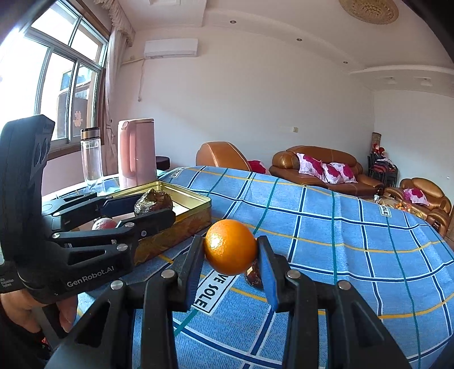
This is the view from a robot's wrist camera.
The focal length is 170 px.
camera to the pink jug distance pls
Approx. 42.7 cm
Do you know how wide the orange is?
Approx. 3.4 cm
Tell me the distance from the camera to the orange.
Approx. 10.2 cm
